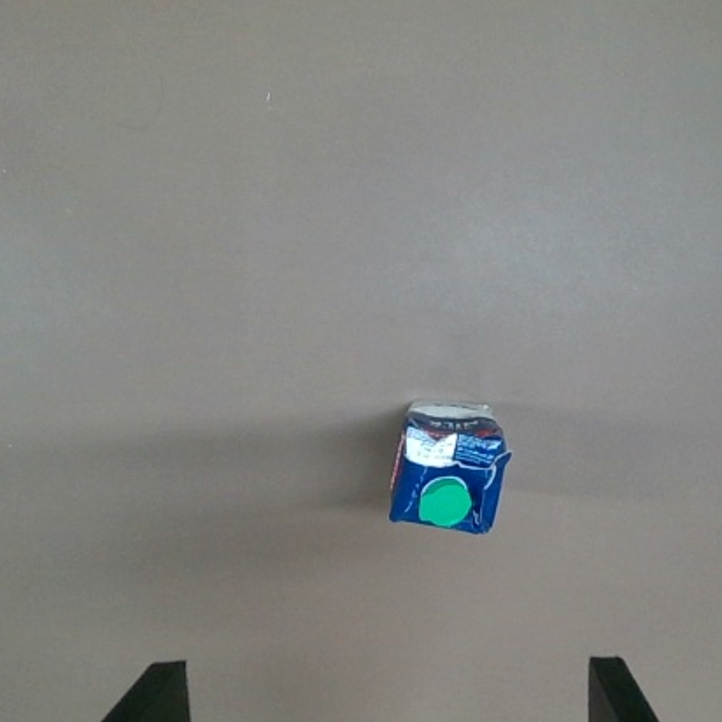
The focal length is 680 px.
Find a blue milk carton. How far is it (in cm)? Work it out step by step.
Location: (454, 454)
Opposite edges: (397, 457), (502, 473)
Size in pixels = sqrt((502 - 397)^2 + (473 - 457)^2) = 106 px
True size ≈ 7.0 cm
Depth = focal length * true size / size in pixels = 680 * 7.0 / 106 = 44.9 cm
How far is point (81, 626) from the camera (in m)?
0.657
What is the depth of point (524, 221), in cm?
60.8
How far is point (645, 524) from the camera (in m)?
0.651
